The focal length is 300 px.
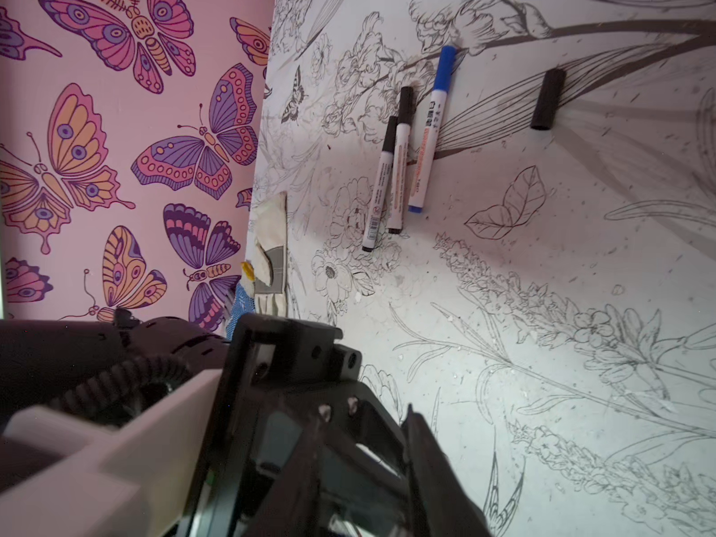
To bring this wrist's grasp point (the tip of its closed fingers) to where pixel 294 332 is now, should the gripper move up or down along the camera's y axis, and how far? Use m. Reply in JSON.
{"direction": "up", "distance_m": 0.022}

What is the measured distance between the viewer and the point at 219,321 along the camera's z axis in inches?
30.71

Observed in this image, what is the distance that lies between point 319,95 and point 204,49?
315 millimetres

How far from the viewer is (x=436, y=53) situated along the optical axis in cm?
28.1

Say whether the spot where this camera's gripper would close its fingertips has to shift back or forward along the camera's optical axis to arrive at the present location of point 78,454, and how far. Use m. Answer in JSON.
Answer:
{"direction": "back", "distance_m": 0.026}

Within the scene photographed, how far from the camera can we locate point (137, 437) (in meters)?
0.082

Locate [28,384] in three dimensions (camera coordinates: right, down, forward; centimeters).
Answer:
(-12.6, 4.1, 11.8)

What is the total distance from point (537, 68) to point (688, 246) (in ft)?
0.474

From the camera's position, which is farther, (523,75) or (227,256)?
(227,256)

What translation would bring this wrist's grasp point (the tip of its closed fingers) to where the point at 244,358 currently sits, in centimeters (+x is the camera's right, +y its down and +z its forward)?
(-4.7, -1.4, 3.1)

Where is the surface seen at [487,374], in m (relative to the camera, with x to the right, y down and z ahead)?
(0.105, 0.080, 0.246)

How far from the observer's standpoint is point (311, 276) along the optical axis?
1.499ft

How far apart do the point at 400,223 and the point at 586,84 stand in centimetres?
17.1

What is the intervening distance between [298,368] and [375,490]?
56 mm

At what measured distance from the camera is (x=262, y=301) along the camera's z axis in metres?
0.573

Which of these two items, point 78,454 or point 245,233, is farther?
point 245,233

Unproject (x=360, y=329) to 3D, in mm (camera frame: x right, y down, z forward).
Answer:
(3, 69, 369)

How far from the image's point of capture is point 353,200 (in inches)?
14.85

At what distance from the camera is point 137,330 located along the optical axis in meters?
0.173

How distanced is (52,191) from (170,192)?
0.173 metres

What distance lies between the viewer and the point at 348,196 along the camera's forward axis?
38.5 centimetres

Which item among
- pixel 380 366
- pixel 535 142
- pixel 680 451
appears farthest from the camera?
pixel 380 366

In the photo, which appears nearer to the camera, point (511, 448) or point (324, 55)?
point (511, 448)

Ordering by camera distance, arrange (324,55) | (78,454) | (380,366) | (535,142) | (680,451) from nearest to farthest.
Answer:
(78,454), (680,451), (535,142), (380,366), (324,55)

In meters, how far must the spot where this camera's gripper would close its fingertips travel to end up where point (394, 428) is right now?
0.050

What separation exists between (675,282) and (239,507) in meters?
0.233

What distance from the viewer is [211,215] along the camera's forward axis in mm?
681
